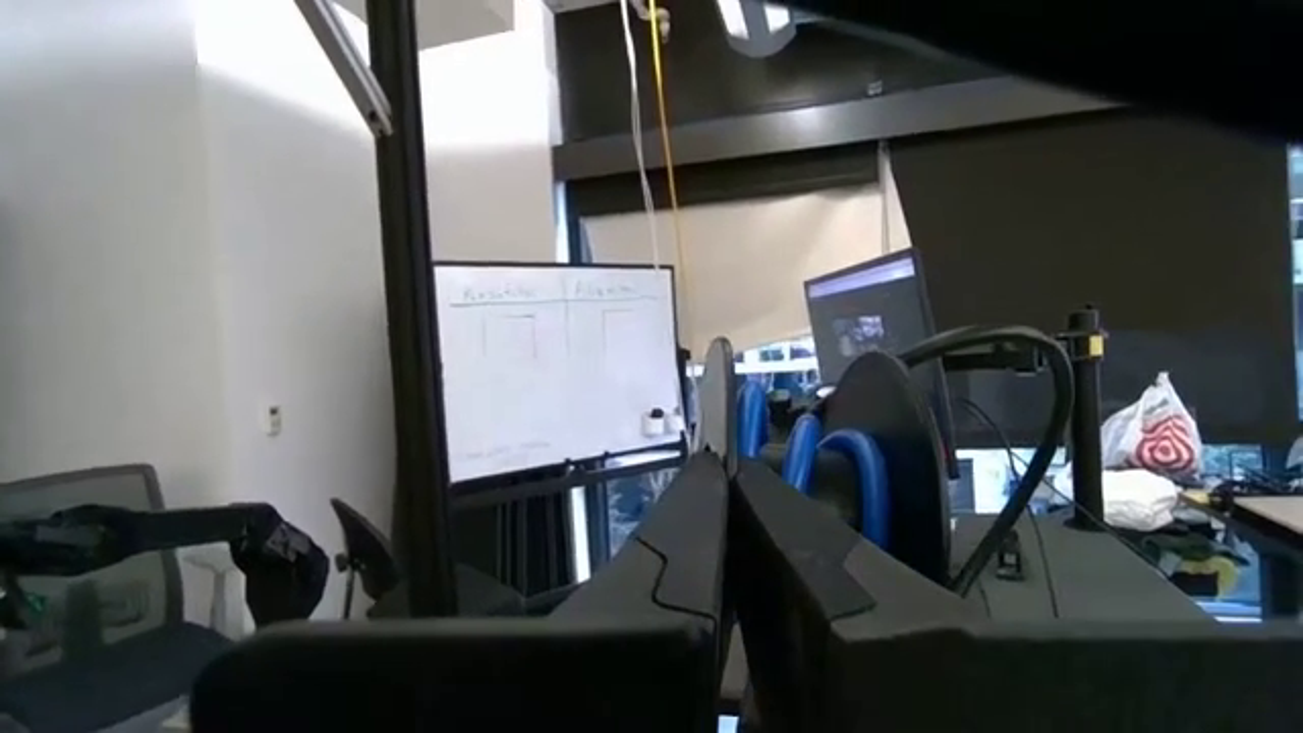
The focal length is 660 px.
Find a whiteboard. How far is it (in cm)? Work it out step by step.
Location: (558, 357)
Endpoints: (552, 265), (566, 458)
Size in pixels = √((566 − 552)² + (458 − 265)²) = 194 px
Real size ≈ 90.3 cm
Distance = focal length × real size ÷ size in pixels = 660 × 90.3 ÷ 194 = 307.2 cm
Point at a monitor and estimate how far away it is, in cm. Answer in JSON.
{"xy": [866, 302], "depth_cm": 107.8}
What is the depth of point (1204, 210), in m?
2.859
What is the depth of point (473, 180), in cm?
334.6
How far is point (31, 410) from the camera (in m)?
2.589
